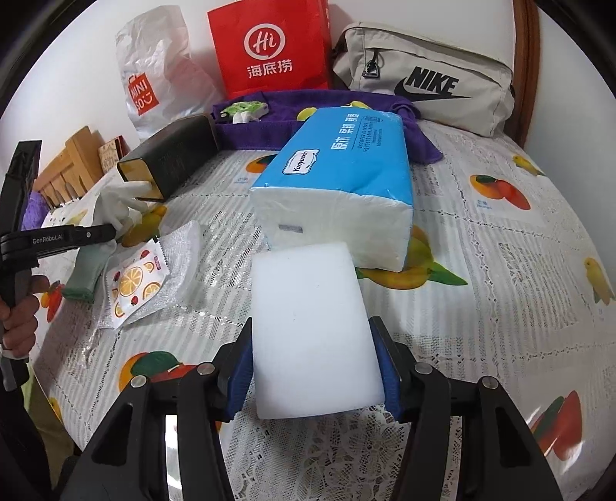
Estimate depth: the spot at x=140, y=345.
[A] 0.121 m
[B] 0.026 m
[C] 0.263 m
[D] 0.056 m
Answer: [A]
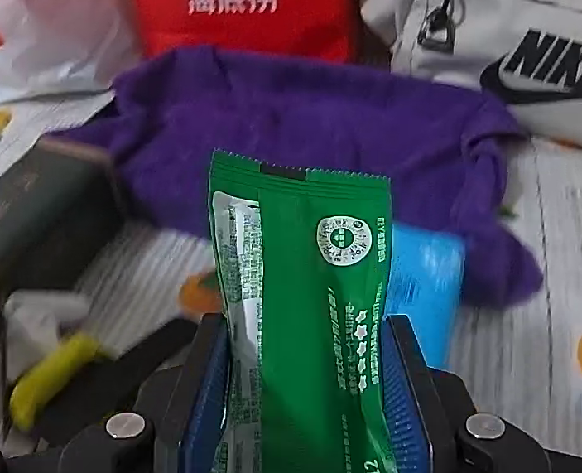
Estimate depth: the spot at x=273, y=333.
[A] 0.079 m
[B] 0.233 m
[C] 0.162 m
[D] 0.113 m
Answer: [D]
